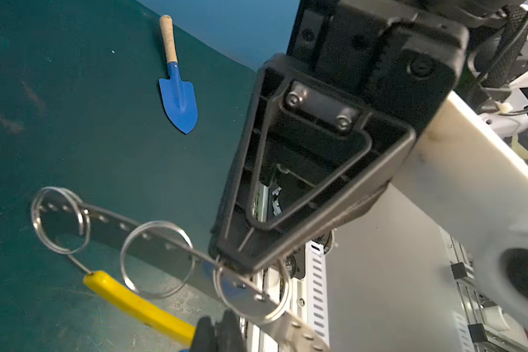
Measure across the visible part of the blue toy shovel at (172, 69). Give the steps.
Physical span ~ 20.9 cm
Edges: (162, 16), (185, 133)
Apparent span = sqrt((185 - 162)**2 + (133 - 16)**2) = 119 px
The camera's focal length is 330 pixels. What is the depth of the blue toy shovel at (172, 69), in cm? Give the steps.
Distance from the camera = focal length * physical span / apparent span = 330 * 20.9 / 119 = 58.0 cm
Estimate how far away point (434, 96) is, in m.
0.121
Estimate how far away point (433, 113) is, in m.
0.123
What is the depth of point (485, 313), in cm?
70.7
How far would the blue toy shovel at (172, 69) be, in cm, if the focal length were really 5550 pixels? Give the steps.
Distance from the camera = focal length * physical span / apparent span = 5550 * 20.9 / 119 = 974.7 cm
